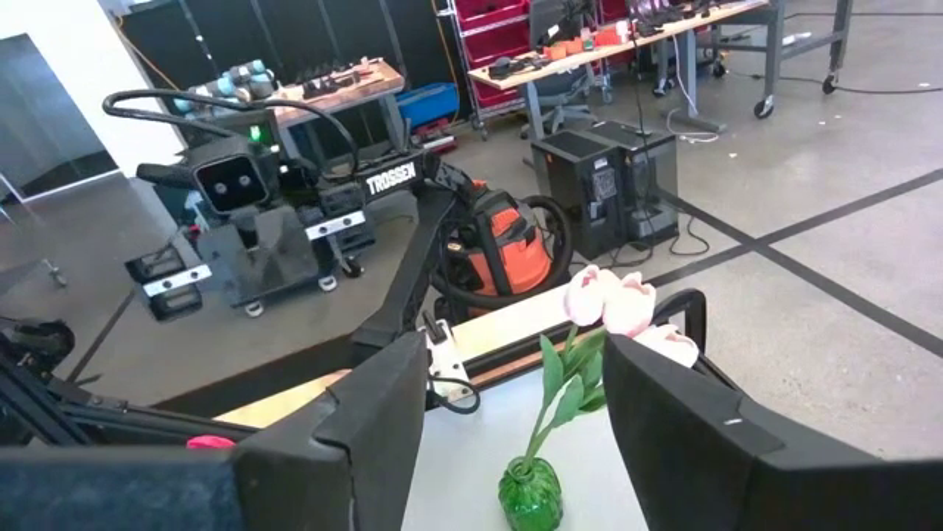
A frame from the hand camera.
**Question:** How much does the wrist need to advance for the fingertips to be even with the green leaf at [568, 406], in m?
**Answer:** Around 0.216 m to go.

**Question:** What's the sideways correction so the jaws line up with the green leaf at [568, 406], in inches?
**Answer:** Estimate: 2.5 in to the right.

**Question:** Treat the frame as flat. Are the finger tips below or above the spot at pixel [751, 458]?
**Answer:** In the frame, the finger tips are above the spot at pixel [751, 458].

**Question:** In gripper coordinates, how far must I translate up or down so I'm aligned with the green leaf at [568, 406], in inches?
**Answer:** Go 7.0 in down.

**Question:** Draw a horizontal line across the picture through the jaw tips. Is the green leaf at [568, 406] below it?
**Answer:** Yes.

